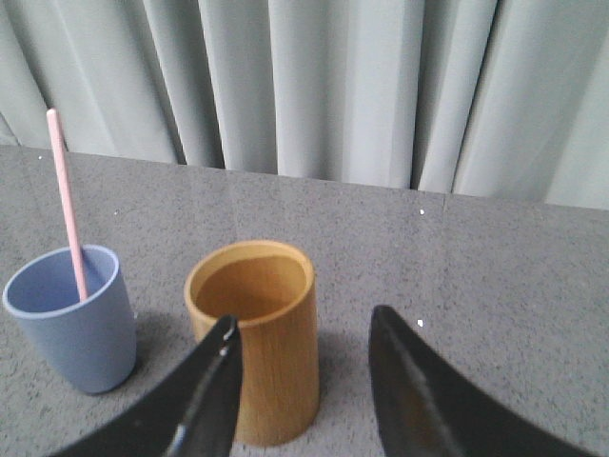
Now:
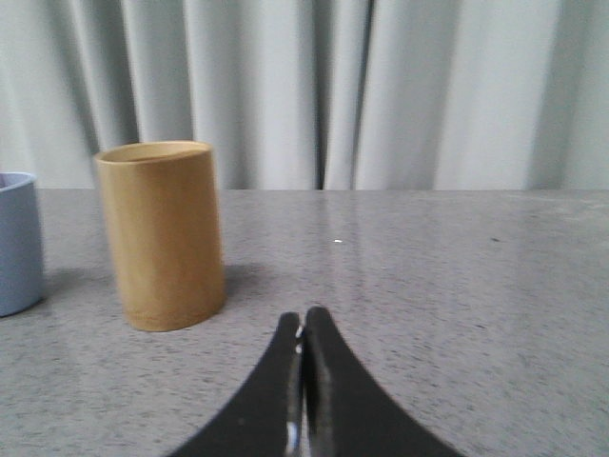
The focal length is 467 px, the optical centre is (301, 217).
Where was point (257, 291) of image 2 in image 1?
[353, 390]
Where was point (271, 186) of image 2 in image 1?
[357, 179]
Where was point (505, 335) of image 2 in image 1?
out of view
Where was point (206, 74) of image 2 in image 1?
[293, 54]
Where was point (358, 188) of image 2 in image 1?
[460, 191]
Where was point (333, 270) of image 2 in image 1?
hidden
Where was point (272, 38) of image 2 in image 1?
[375, 15]
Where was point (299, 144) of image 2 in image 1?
[395, 140]
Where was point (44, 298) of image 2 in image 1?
[138, 365]
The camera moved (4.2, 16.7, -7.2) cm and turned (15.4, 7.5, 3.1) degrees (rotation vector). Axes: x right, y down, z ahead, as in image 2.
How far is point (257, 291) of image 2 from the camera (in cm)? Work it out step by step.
Same point in image 1: (353, 390)
Lens distortion: small
Without the rotation = (353, 390) rotated by (-15.4, -7.5, -3.1) degrees = (309, 549)
Parallax in y = 549 - 291 = 258 px
Pixels from centre = 549 - 217 = 332 px
Depth = (focal length * move down - pixels from centre * move ahead) / parallax = (467 * 16.7 - 332 * (-7.2)) / 258 = (7798.9 - (-2390.4)) / 258 = 10189.3 / 258 = 39.5 cm
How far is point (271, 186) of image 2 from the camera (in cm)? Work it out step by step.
Same point in image 1: (357, 179)
Lens distortion: small
Without the rotation = (357, 179) rotated by (-15.4, -7.5, -3.1) degrees = (297, 304)
Parallax in y = 304 - 186 = 118 px
Pixels from centre = 304 - 217 = 87 px
Depth = (focal length * move down - pixels from centre * move ahead) / parallax = (467 * 16.7 - 87 * (-7.2)) / 118 = (7798.9 - (-626.4)) / 118 = 8425.3 / 118 = 71.4 cm
